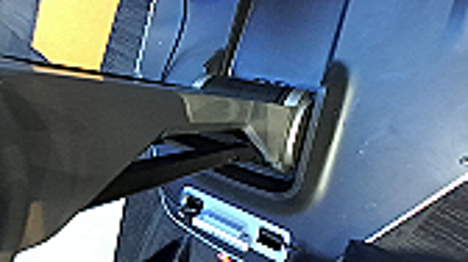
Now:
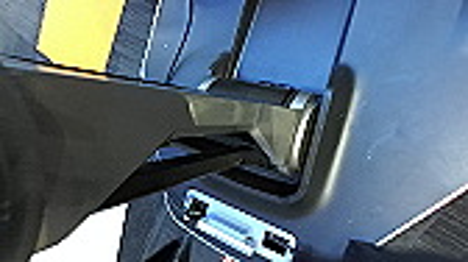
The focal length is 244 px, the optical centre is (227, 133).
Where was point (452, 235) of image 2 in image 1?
[445, 229]
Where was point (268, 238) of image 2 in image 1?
[265, 235]
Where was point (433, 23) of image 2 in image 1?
[425, 21]
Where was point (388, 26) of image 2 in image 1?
[381, 23]
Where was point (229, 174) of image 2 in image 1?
[225, 171]
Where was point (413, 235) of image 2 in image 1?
[407, 229]
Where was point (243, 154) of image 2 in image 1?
[237, 151]
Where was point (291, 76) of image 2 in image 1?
[285, 74]
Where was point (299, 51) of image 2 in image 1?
[294, 49]
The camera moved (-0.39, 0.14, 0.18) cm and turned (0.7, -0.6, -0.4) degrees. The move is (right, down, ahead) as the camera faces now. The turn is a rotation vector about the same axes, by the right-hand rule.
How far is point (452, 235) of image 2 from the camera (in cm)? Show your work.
Match in image 1: (445, 229)
Lens distortion: small
Corrected for the turn = (445, 229) rotated by (-0.7, 0.6, 0.4) degrees = (450, 235)
Parallax in x = 450 − 452 = -2 px, too small to triangulate
Estimated depth ≈ 53.5 cm
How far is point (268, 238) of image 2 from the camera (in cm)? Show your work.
Match in image 1: (265, 235)
Lens distortion: small
Corrected for the turn = (265, 235) rotated by (-0.7, 0.6, 0.4) degrees = (267, 239)
Parallax in x = 267 − 268 = -1 px, too small to triangulate
Estimated depth ≈ 40.5 cm
